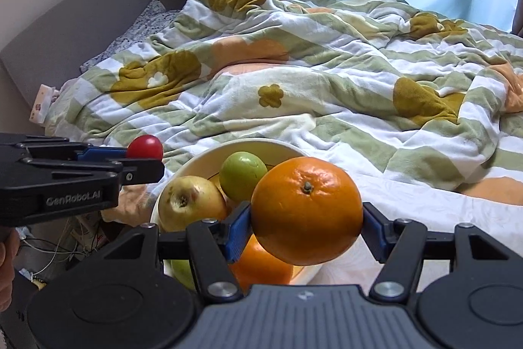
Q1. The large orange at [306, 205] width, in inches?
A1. 2.0

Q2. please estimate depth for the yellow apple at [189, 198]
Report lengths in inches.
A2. 9.6

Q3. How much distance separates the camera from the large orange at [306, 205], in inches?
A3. 4.7

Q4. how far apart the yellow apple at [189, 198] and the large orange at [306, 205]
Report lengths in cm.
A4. 16.6

